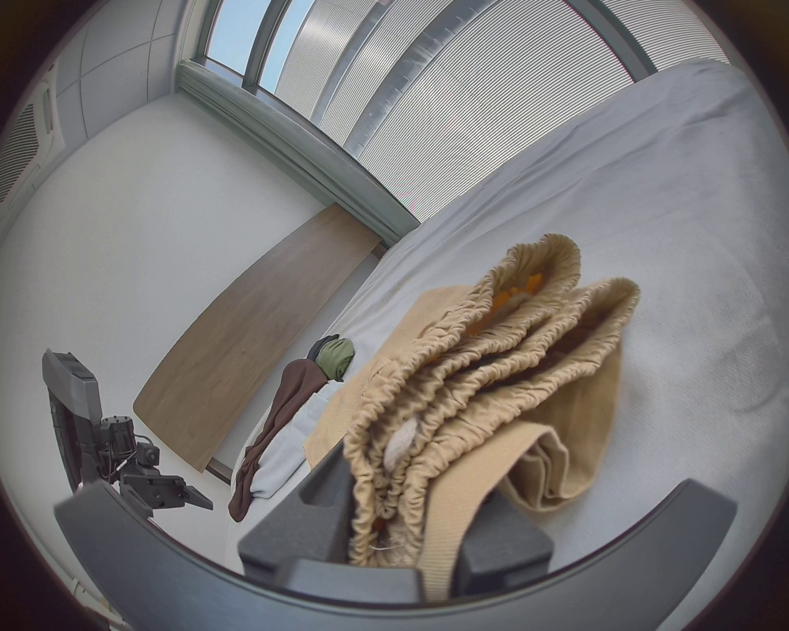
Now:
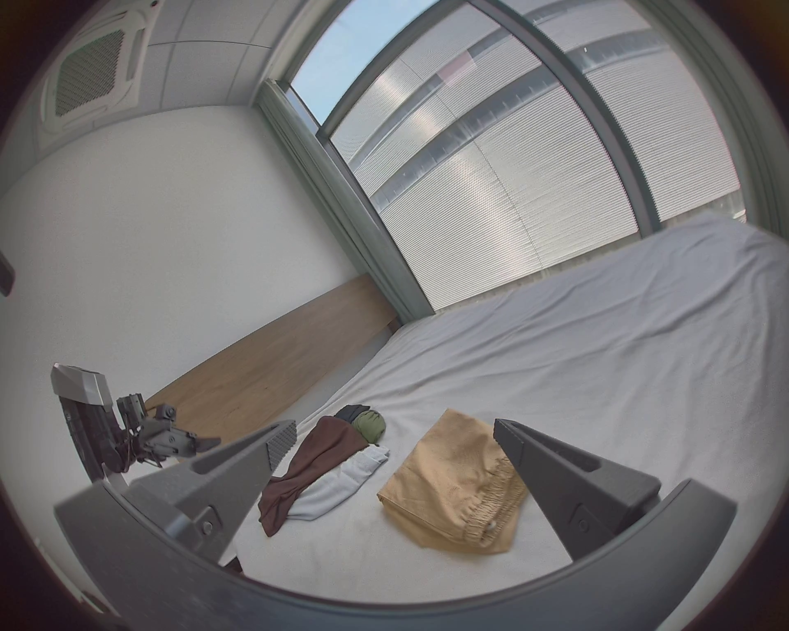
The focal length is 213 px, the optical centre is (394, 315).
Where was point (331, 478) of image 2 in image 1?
[284, 437]
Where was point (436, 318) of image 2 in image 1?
[422, 227]
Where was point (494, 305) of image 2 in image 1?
[482, 183]
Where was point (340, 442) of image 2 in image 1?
[299, 387]
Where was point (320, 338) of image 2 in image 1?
[293, 283]
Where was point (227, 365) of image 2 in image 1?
[199, 339]
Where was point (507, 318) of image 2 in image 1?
[499, 182]
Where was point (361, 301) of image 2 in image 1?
[334, 233]
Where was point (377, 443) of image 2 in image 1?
[342, 378]
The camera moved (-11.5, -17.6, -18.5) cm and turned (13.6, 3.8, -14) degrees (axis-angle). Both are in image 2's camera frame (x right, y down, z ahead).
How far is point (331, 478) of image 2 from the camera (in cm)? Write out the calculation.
Same point in image 1: (284, 437)
Lens distortion: too large to triangulate
Depth by eye ≈ 43.6 cm
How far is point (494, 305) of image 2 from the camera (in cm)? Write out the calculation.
Same point in image 1: (482, 183)
Lens distortion: too large to triangulate
Depth by eye ≈ 97.9 cm
